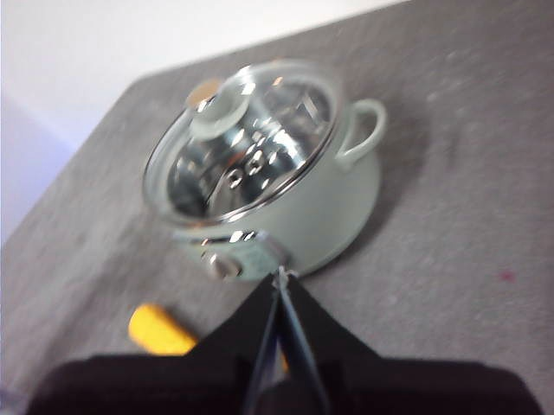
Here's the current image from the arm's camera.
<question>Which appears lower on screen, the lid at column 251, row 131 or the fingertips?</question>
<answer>the fingertips</answer>
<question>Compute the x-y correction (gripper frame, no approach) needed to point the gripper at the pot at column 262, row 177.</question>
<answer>2.6 cm to the left, then 7.3 cm down</answer>
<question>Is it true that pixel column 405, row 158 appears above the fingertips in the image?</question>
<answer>yes</answer>
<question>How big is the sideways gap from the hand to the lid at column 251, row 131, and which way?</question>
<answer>3.9 cm to the left</answer>
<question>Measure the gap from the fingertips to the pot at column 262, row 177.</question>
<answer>approximately 36.8 cm</answer>
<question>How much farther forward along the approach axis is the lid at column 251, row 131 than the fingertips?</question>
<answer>approximately 37.0 cm</answer>
